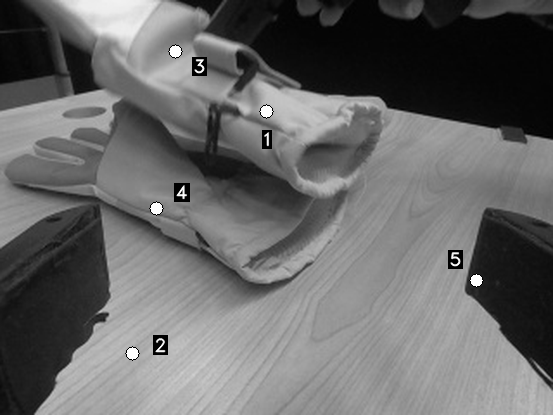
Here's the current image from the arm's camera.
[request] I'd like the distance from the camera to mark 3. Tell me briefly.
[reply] 19.9cm from the camera.
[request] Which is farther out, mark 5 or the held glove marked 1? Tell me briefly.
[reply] The held glove marked 1, I'd say.
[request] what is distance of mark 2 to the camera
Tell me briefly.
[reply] 15.3cm or so.
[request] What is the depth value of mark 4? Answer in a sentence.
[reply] Mark 4 sits about 21.7cm away.
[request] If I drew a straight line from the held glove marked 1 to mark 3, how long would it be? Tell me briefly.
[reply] Roughly 6.5cm.
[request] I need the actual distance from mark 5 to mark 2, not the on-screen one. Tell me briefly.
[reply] Around 13.1cm.
